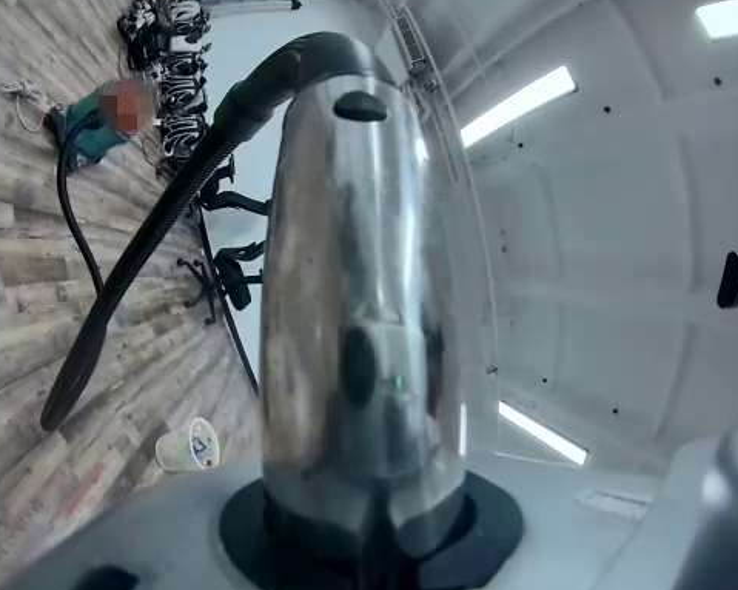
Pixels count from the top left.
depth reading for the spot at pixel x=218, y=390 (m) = 1.7
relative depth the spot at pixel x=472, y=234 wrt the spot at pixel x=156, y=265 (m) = 1.7
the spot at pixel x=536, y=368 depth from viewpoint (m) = 2.9
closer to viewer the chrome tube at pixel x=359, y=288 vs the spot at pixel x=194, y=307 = chrome tube at pixel x=359, y=288
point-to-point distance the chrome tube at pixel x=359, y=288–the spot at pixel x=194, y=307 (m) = 2.4
